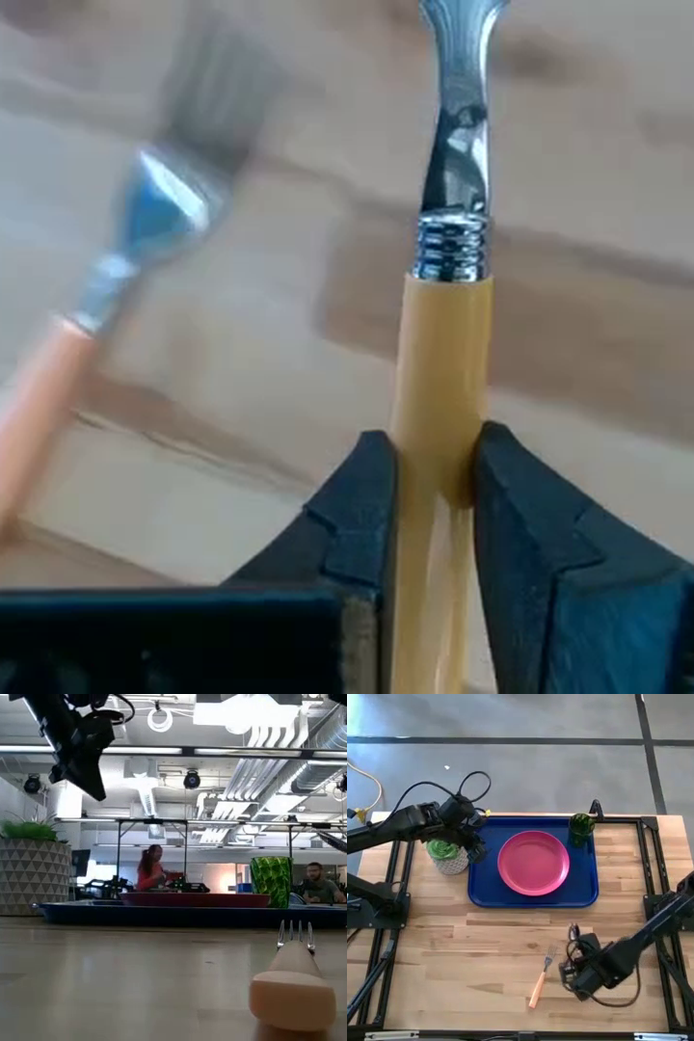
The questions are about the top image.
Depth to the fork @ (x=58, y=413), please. 19.9 centimetres
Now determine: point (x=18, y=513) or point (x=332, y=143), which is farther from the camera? point (x=18, y=513)
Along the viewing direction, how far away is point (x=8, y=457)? 20.3 centimetres
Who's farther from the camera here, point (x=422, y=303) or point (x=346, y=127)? point (x=346, y=127)
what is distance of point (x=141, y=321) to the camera 19.0 centimetres
